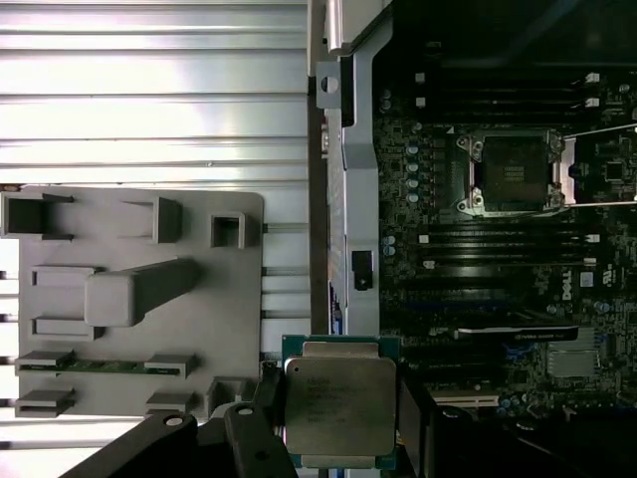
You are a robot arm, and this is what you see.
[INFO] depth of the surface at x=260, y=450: 9 cm.
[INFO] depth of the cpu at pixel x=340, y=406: 15 cm.
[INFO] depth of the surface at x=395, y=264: 35 cm.
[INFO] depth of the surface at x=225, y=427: 11 cm.
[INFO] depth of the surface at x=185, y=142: 36 cm.
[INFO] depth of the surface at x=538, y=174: 34 cm.
